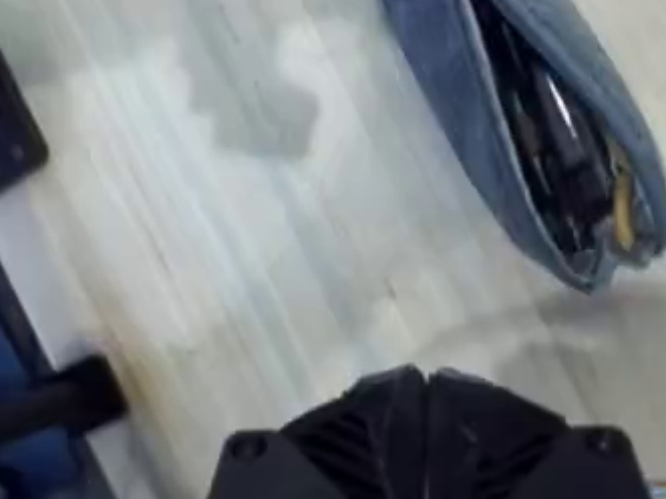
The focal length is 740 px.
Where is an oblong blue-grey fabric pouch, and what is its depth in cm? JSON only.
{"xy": [427, 43], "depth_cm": 37.5}
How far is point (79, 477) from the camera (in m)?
1.544
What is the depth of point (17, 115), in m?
0.476
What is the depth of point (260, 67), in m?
0.448
